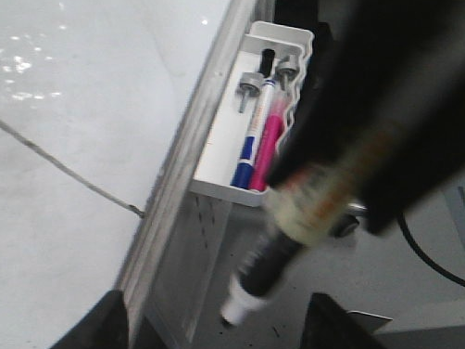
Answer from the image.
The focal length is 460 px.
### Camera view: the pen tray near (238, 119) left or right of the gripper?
right

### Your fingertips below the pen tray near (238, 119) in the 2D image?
yes

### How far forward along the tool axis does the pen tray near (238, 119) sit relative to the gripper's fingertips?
37.0 cm

